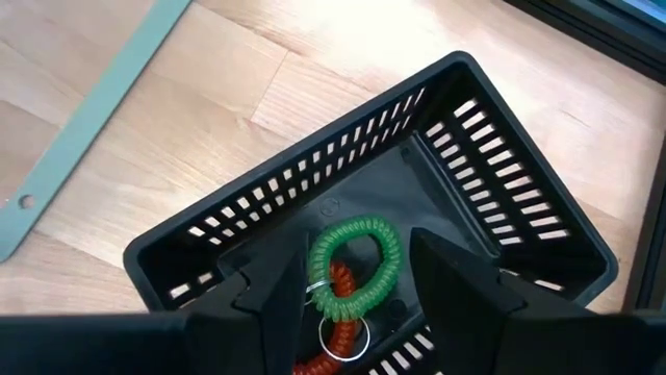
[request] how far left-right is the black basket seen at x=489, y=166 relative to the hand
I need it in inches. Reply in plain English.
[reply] 2.5 inches right, roughly.
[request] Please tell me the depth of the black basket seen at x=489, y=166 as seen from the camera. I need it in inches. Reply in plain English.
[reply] 6.3 inches.
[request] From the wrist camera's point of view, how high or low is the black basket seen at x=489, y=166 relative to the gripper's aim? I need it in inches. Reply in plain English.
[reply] Jog 0.3 inches up.
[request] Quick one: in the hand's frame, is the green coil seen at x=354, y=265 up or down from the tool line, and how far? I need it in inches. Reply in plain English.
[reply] Shift 1.7 inches down.
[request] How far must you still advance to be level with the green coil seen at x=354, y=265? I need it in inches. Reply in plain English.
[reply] 2.1 inches or so.
